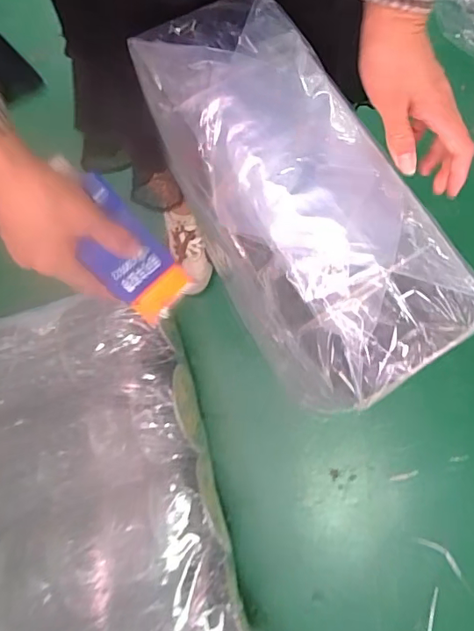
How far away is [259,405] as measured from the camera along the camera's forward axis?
105.6cm

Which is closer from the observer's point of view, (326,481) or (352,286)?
(352,286)

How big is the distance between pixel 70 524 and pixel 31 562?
7.6 cm

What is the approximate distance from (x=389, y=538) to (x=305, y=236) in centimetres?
78.3

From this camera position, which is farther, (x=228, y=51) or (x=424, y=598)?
(x=424, y=598)

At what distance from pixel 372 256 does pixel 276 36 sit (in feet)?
0.766

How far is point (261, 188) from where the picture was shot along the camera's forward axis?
16.50 inches

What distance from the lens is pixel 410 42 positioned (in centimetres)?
31.4

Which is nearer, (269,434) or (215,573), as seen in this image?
(215,573)

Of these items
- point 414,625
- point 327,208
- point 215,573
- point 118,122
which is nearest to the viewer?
point 327,208

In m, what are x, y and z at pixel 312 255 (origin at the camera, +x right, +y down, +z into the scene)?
(0.065, -0.053, 0.411)

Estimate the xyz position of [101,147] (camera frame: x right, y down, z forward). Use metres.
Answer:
(-0.205, -0.264, 0.763)

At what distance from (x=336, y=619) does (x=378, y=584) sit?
0.092 m

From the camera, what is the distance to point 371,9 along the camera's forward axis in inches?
12.20

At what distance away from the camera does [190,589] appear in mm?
870

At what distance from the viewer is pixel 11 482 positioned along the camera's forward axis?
92.5cm

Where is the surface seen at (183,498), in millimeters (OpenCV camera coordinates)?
(-73, 268, 890)

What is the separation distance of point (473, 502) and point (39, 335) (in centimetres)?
83.9

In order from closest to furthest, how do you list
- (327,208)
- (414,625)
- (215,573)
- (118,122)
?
1. (327,208)
2. (118,122)
3. (215,573)
4. (414,625)

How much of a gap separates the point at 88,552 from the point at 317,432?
0.422 metres

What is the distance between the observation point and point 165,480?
0.894m

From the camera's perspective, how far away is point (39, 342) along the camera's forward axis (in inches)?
37.20

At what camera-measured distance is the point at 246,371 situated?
1.073 m
